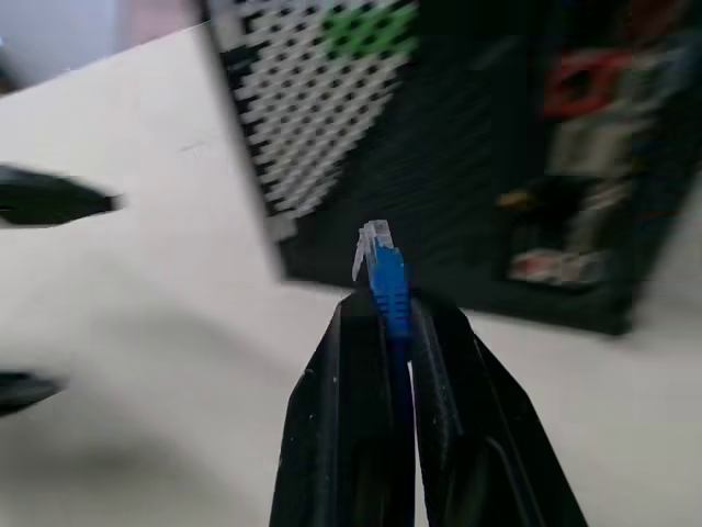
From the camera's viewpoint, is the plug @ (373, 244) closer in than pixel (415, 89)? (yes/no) yes
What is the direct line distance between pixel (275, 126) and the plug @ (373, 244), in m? around 0.122 metres
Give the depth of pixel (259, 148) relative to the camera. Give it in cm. around 21.0 centimetres
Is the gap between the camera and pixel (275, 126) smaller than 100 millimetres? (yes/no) no
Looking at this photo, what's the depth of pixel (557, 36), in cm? around 13.9 centimetres
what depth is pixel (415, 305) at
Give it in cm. around 8.3 centimetres
